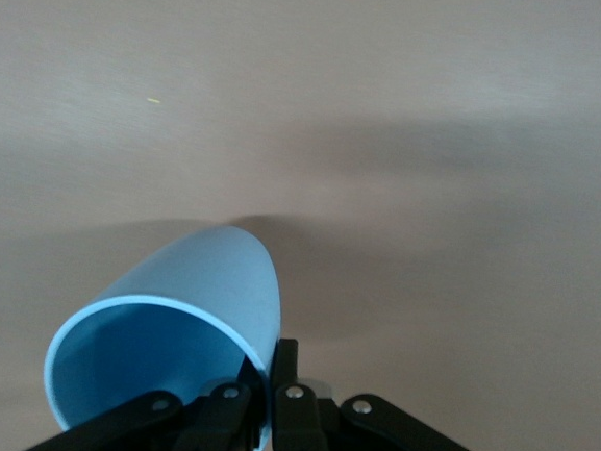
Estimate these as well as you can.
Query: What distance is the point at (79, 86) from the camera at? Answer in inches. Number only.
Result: 8.9
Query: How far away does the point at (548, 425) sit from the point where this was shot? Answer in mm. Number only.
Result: 303
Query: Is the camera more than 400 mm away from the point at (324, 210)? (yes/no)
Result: No.
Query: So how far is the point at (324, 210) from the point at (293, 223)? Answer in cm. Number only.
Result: 2.1
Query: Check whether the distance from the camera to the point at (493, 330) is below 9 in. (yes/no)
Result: No.
